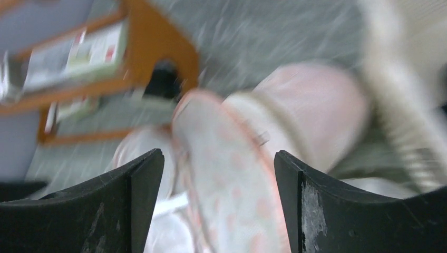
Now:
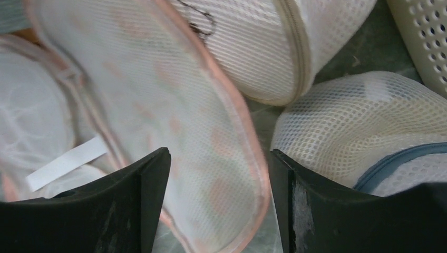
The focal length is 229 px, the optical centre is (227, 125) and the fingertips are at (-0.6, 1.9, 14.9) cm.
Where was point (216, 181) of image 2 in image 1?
[256, 235]
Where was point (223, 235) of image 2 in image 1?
out of view
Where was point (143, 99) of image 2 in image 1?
[220, 173]
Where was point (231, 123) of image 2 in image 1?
[271, 196]
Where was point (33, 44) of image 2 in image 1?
[168, 131]
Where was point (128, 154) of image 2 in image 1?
[201, 210]
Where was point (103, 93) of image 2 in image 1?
[197, 165]
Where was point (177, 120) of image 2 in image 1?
[238, 190]
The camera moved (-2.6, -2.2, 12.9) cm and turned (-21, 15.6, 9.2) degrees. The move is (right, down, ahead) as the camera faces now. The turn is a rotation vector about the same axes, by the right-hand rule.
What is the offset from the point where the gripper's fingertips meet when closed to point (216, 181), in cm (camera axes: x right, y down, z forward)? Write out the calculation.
Match in image 1: (256, 235)
Lens distortion: small
Corrected for the turn = (256, 235) rotated by (21, -15.6, -9.2) degrees = (202, 143)
Shift in y = 143 − 181 = -38 px
Pixels from centre = 143 − 125 = 18 px
Depth = (focal length × move down − pixels from centre × move ahead) / shift = (229 × (-2.2) − 18 × 12.9) / (-38) = (-503.8 − 232.2) / (-38) = -736 / (-38) = 19.4 cm
Right of the camera = (x − centre x) × depth / focal length = (216 − 227) × 19.4 / 229 = -0.9 cm
Down from the camera = (y − centre y) × depth / focal length = (181 − 125) × 19.4 / 229 = 4.7 cm
From the fingertips = (right, down, depth) − fingertips = (-0.9, 4.7, 19.4) − (-0.6, 1.9, 14.9) = (-0.3, 2.8, 4.5) cm
Between the fingers? no
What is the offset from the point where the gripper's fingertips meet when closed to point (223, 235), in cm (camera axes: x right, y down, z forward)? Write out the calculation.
Match in image 1: out of view, so can't triangulate
Depth by eye ≈ 19.4 cm
Right of the camera = (x − centre x) × depth / focal length = (223 − 227) × 19.4 / 229 = -0.3 cm
Down from the camera = (y − centre y) × depth / focal length = (235 − 125) × 19.4 / 229 = 9.3 cm
From the fingertips = (right, down, depth) − fingertips = (-0.3, 9.3, 19.4) − (-0.6, 1.9, 14.9) = (0.3, 7.4, 4.5) cm
Between the fingers? no
